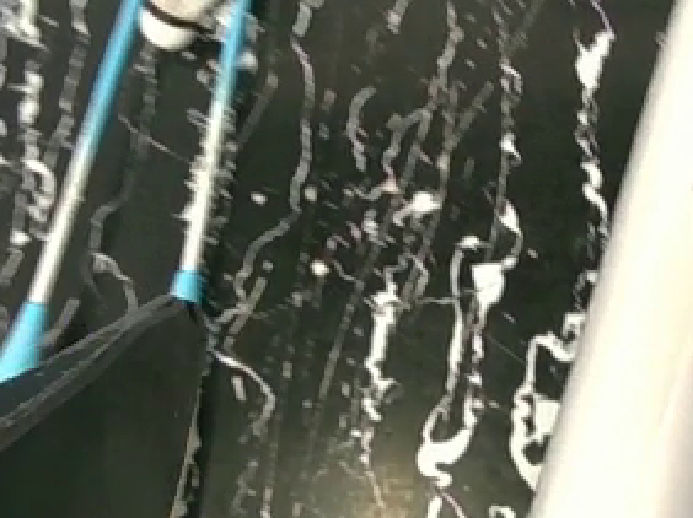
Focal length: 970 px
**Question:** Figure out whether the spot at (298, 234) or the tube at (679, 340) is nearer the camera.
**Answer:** The tube at (679, 340).

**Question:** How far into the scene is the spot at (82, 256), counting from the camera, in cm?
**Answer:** 50.0 centimetres.

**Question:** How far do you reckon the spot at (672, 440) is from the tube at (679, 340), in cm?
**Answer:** 3.4 centimetres.

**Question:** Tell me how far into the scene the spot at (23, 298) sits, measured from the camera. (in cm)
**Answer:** 50.8 centimetres.

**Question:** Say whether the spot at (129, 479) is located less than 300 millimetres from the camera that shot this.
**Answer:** Yes.

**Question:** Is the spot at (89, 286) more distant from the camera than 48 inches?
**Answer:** No.

